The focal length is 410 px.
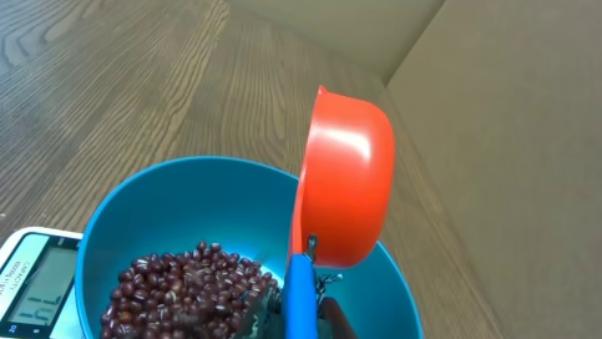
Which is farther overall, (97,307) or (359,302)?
(359,302)

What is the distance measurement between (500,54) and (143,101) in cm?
50.6

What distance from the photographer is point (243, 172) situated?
0.25m

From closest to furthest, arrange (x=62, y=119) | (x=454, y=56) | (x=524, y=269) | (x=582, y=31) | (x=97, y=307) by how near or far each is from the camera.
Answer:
(x=97, y=307), (x=62, y=119), (x=524, y=269), (x=582, y=31), (x=454, y=56)

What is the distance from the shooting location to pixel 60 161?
0.32m

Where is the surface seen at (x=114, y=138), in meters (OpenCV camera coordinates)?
(-0.171, -0.028, 0.372)

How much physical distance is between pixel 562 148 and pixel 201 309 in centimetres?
41.9

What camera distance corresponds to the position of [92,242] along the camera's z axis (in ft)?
0.55

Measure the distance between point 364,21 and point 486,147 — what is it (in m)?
0.47

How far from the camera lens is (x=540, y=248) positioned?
420mm

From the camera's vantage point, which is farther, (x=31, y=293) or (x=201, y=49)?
(x=201, y=49)

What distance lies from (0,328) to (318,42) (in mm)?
830

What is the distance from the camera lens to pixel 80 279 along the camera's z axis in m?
0.15

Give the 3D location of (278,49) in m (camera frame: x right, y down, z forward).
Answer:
(-0.044, -0.236, 0.793)

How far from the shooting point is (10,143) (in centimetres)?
31.2

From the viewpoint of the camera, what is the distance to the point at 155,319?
7.98 inches

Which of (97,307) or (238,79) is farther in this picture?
(238,79)

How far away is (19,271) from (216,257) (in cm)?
10.8

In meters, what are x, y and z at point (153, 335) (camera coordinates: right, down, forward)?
(-0.071, 0.080, 0.196)

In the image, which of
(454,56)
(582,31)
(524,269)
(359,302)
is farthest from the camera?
(454,56)

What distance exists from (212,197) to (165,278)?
54 millimetres

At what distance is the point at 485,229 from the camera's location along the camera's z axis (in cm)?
50.1

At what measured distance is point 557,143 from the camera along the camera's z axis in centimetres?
44.7
